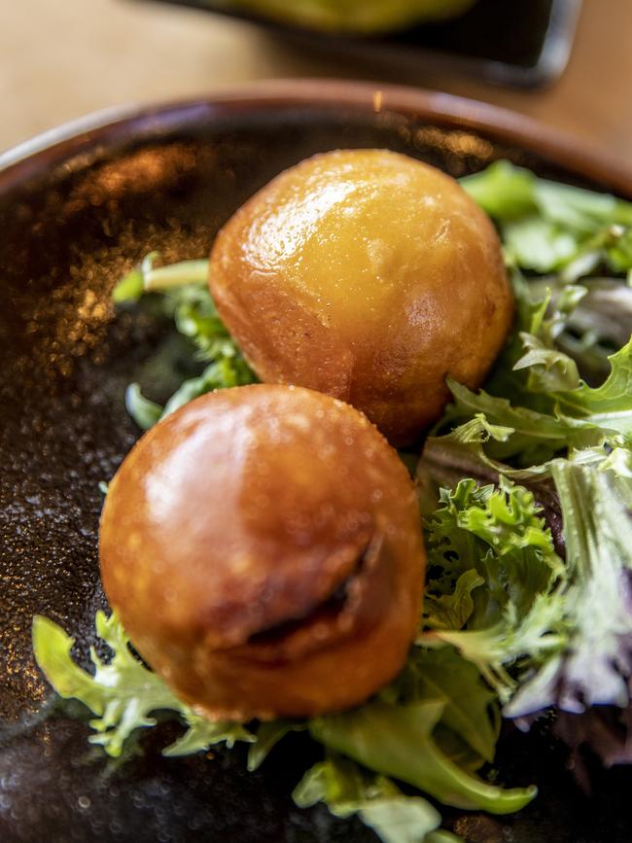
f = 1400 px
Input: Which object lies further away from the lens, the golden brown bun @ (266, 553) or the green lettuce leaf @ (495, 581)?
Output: The green lettuce leaf
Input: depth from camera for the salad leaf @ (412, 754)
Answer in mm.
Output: ~215 mm
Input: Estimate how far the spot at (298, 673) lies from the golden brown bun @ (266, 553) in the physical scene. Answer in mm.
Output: ~18 mm
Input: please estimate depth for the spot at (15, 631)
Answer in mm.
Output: ~237 mm
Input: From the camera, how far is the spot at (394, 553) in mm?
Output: ~215 mm
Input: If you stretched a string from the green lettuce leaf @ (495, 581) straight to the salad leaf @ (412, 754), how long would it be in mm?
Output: ~37 mm
